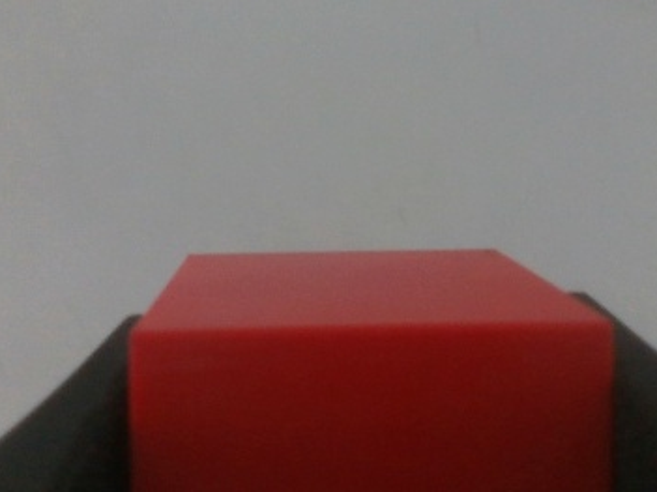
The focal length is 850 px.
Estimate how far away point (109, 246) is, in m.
0.25
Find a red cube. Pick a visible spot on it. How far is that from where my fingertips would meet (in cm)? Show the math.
Where the fingertips would meet: pixel (368, 376), depth ~ 11.9 cm
Red cube: pixel (397, 371), depth ~ 10.2 cm
Ahead = object depth - fingertip depth = 10.2 - 11.9 = -1.7 cm
Right of the fingertips ~ 0.3 cm
Down from the fingertips ~ -0.5 cm
Straight-line distance = sqrt(ahead**2 + right**2 + down**2) = sqrt((-1.7)**2 + 0.3**2 + (-0.5)**2) = 1.8 cm
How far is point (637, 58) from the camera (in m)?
0.27
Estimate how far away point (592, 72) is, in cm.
26.9
